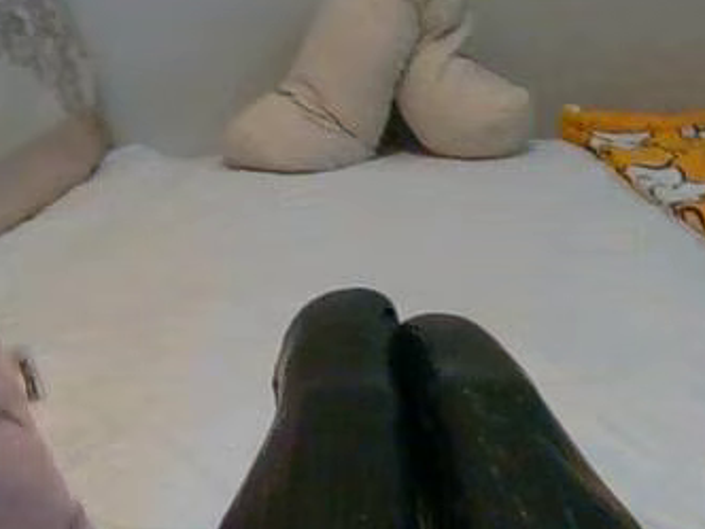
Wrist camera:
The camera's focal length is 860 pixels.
1. depth of the surface at [173, 353]
[A] 47.3 centimetres
[B] 67.4 centimetres
B
2. Is the gap between the camera and the surface at [446, 60] smaller than 99 centimetres?
[A] Yes
[B] No
B
3. Which of the surface at [461, 328] and the surface at [593, 277] is the camera farther from?
[A] the surface at [461, 328]
[B] the surface at [593, 277]
B
